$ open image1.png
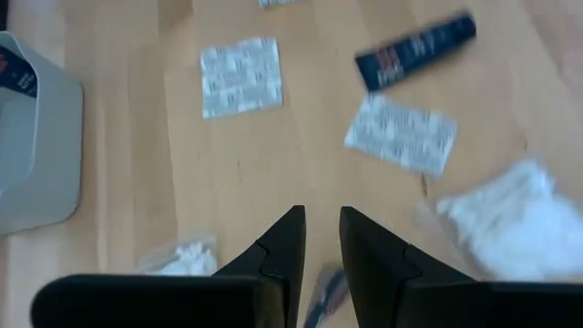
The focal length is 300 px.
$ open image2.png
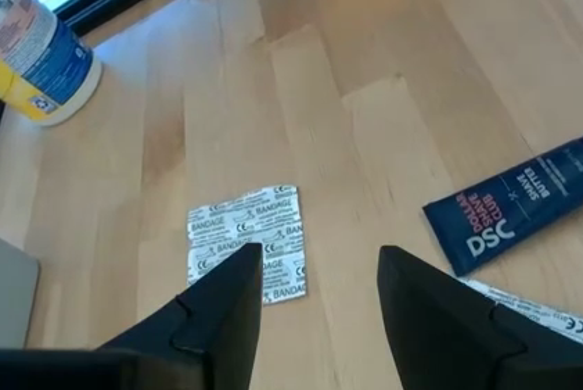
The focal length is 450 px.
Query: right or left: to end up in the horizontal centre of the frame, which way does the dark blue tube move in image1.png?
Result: left
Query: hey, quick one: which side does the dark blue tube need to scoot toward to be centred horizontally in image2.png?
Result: left
